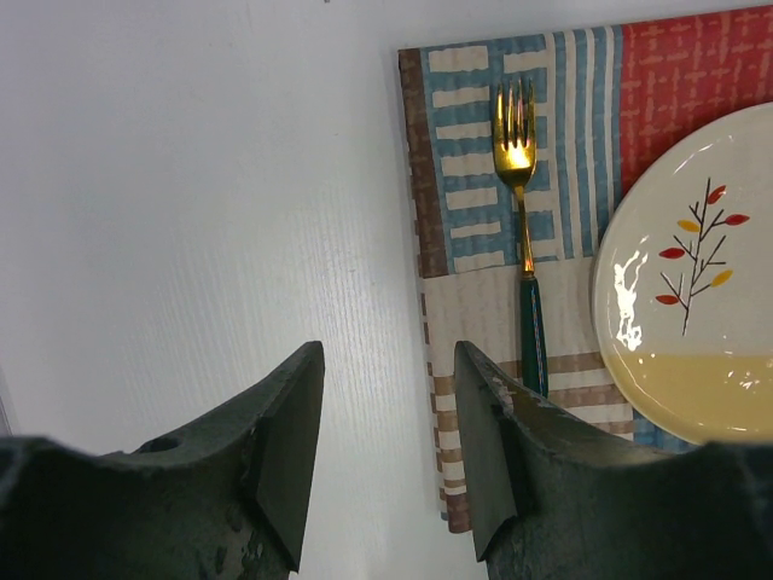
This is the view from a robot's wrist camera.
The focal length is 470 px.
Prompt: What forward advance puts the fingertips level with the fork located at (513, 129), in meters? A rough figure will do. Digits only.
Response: 0.16

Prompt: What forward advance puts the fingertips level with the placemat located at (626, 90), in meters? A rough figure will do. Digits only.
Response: 0.17

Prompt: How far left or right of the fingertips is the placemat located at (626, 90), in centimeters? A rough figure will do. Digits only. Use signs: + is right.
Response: +13

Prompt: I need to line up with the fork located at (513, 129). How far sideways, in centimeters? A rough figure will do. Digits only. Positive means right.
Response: +7

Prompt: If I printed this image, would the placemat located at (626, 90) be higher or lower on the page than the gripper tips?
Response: higher

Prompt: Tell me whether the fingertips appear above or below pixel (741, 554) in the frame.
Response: above

